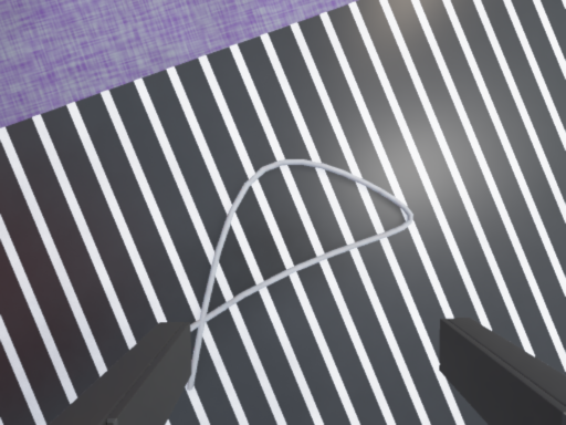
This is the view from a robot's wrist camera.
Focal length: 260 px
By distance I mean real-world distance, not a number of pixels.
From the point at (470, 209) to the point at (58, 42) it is 28.5 cm.
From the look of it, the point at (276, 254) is 16.4 cm from the camera.
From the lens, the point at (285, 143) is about 16.7 cm away.
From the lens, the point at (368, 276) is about 16.8 cm away.
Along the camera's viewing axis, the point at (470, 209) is 17.5 cm out.
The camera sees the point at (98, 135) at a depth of 15.8 cm.
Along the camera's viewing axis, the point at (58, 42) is 15.9 cm out.
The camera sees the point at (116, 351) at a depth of 15.6 cm.
